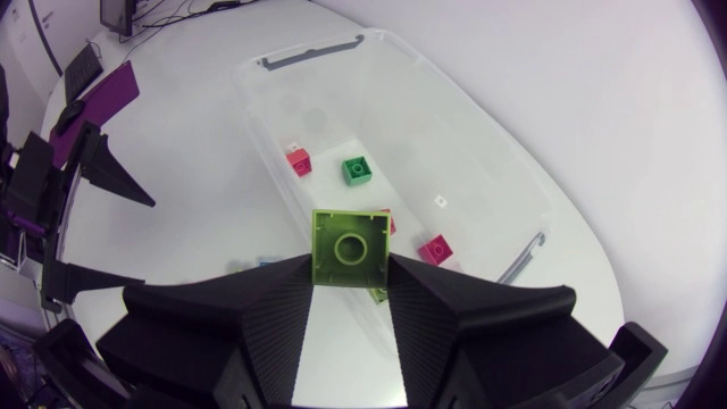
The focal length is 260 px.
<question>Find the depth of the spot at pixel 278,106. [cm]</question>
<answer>Roughly 27.5 centimetres from the viewpoint.</answer>
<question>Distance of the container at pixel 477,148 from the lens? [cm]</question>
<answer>It's 22.6 centimetres away.</answer>
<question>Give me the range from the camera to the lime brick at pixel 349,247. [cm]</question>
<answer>Roughly 10.4 centimetres.</answer>
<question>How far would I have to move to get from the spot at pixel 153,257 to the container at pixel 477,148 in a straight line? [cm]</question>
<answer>That's roughly 42.2 centimetres.</answer>
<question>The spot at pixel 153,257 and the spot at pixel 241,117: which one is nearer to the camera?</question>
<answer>The spot at pixel 153,257 is in front.</answer>
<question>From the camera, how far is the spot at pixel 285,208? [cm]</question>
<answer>The camera is 33.6 centimetres from the spot at pixel 285,208.</answer>
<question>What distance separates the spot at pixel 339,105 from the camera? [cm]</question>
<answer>Approximately 32.6 centimetres.</answer>
